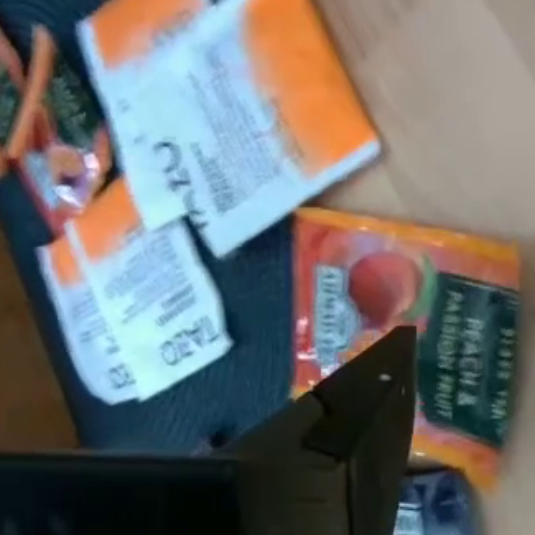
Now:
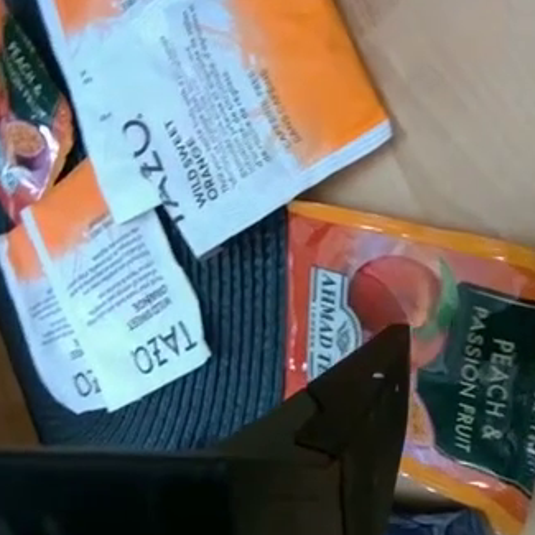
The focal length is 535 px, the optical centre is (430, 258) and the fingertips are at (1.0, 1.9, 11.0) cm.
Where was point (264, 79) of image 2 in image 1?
[274, 106]
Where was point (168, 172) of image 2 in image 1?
[194, 185]
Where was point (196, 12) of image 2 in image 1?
[217, 51]
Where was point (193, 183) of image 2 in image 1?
[215, 195]
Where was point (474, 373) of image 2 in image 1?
[450, 348]
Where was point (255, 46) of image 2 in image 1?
[267, 79]
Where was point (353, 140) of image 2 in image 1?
[348, 156]
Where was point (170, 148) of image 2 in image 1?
[195, 166]
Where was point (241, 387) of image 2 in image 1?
[257, 372]
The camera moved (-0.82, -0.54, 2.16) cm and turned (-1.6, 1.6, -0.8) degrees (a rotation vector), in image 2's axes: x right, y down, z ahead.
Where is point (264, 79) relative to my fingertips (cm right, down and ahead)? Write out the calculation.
Match in image 1: (274, 106)
Lens distortion: small
Without the rotation = (274, 106) rotated by (1.6, -1.6, 0.8) degrees = (259, 86)
Parallax in y = 86 - 79 = 7 px, too small to triangulate
Depth ~ 12.6 cm
Right of the camera = (x - centre x) * depth / focal length = (264 - 430) * 12.6 / 535 = -3.9 cm
Down from the camera = (y - centre y) * depth / focal length = (79 - 258) * 12.6 / 535 = -4.2 cm
From the fingertips = (right, down, depth) - fingertips = (-3.9, -4.2, 12.6) - (1.0, 1.9, 11.0) = (-4.9, -6.1, 1.6) cm
Between the fingers? no
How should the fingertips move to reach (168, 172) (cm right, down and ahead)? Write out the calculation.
Match in image 1: (194, 185)
Lens distortion: small
Without the rotation = (194, 185) rotated by (1.6, -1.6, 0.8) degrees = (176, 165)
Parallax in x = 176 - 168 = 8 px, too small to triangulate
Depth ~ 14.5 cm
Right of the camera = (x - centre x) * depth / focal length = (168 - 430) * 14.5 / 535 = -7.1 cm
Down from the camera = (y - centre y) * depth / focal length = (172 - 258) * 14.5 / 535 = -2.3 cm
From the fingertips = (right, down, depth) - fingertips = (-7.1, -2.3, 14.5) - (1.0, 1.9, 11.0) = (-8.1, -4.2, 3.5) cm
Between the fingers? no
